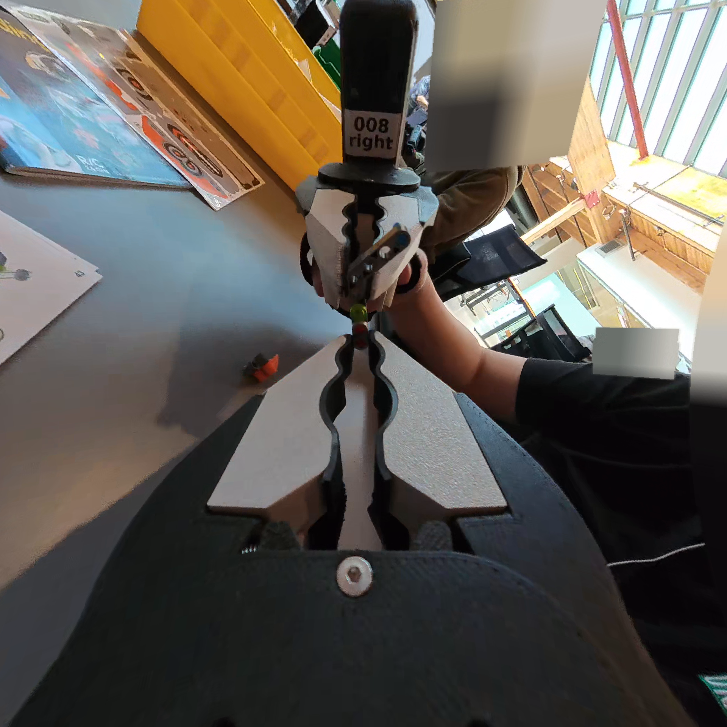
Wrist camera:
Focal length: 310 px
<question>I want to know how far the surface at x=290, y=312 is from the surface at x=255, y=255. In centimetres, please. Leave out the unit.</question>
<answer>6.2</answer>
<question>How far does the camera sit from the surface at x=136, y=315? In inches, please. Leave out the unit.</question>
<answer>6.6</answer>
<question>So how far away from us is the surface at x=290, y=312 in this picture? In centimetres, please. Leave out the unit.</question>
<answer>28.0</answer>
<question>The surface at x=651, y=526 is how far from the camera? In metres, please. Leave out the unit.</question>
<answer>0.287</answer>
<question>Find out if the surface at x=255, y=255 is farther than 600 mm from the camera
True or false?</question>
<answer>false</answer>
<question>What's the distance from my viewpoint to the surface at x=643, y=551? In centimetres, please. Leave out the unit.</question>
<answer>27.6</answer>
